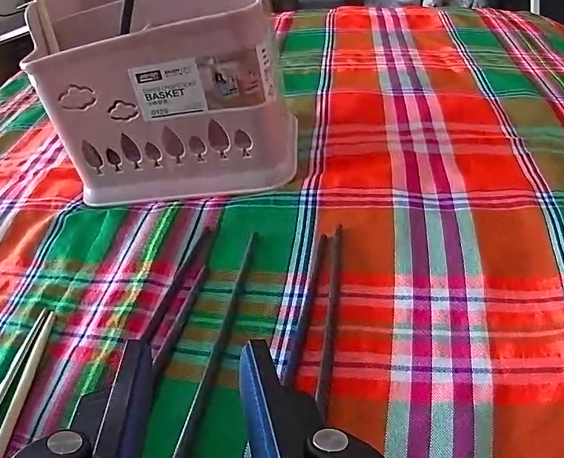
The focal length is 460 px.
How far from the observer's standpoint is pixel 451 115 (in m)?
0.306

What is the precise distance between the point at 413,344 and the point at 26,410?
0.174m

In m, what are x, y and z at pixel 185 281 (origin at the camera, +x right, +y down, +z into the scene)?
(-0.048, 0.026, 0.225)

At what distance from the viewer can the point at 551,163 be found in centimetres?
25.0

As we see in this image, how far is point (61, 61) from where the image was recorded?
0.220 metres

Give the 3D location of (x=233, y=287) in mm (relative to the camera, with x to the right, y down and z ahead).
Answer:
(-22, 28, 212)

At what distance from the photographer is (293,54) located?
43.1 cm

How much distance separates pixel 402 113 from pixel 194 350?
0.222m

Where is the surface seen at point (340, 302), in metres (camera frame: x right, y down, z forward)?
(0.027, 0.032, 0.202)

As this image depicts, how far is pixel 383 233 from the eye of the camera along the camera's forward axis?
0.752 ft

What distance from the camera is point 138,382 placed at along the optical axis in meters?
0.095

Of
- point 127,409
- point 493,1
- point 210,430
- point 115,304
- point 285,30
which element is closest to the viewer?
point 127,409

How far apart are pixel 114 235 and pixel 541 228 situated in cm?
24.1

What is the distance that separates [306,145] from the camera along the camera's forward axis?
0.984 ft

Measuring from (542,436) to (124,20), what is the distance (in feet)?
0.868

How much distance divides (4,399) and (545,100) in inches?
16.19

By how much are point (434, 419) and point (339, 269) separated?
86 millimetres

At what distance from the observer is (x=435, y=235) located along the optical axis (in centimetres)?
22.2

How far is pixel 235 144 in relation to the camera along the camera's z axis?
0.259 metres

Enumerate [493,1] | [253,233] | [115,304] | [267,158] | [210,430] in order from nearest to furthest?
1. [210,430]
2. [115,304]
3. [253,233]
4. [267,158]
5. [493,1]

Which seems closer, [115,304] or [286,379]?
[286,379]

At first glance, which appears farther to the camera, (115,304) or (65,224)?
(65,224)

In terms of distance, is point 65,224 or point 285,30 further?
point 285,30
